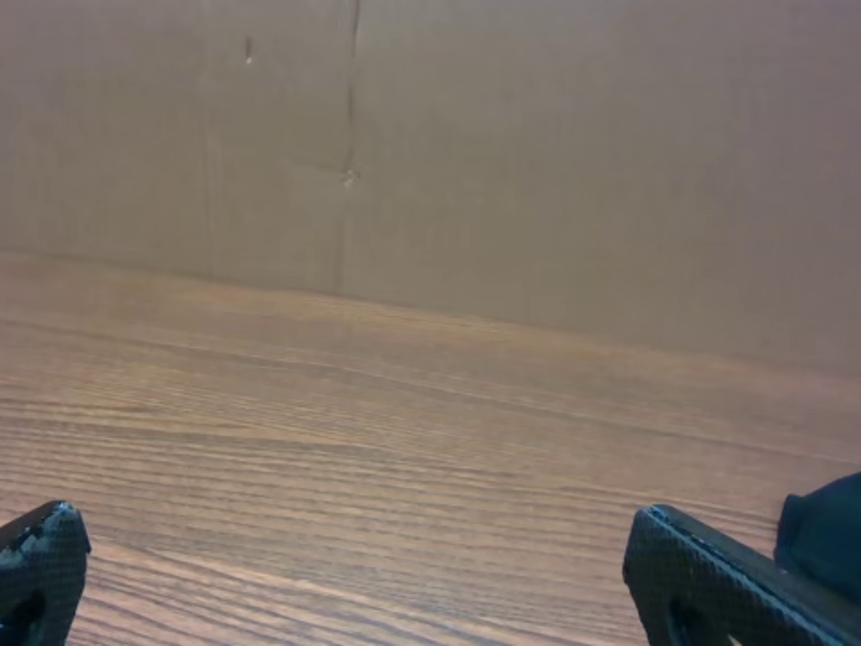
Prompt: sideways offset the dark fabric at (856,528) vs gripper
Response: Right: 0.284 m.

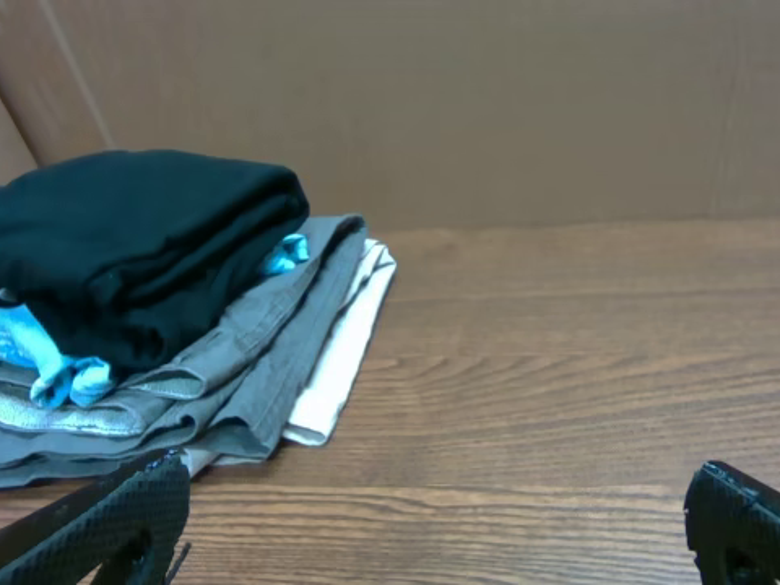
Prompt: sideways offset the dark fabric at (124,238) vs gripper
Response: Left: 0.193 m.

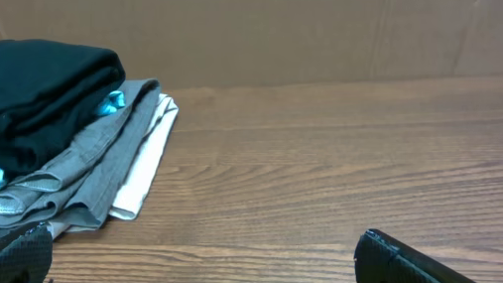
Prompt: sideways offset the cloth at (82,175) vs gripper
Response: Left: 0.123 m.

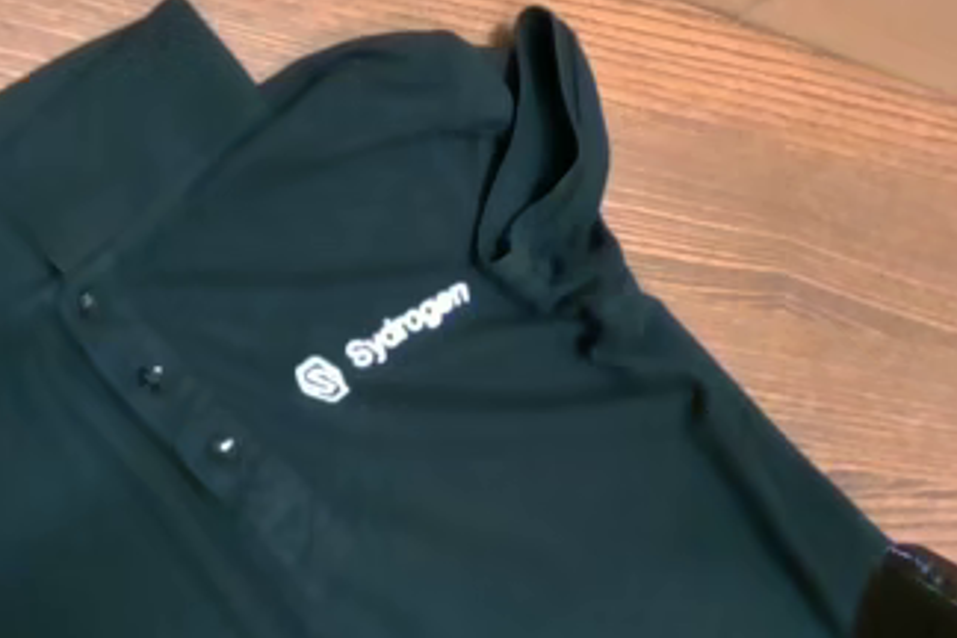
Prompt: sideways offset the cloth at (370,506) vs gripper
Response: Left: 0.017 m.

